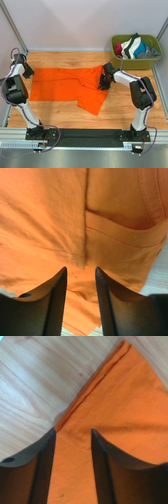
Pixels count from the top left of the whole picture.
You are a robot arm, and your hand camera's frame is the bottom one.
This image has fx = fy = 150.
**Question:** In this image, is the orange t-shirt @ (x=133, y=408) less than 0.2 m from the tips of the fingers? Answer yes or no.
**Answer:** yes

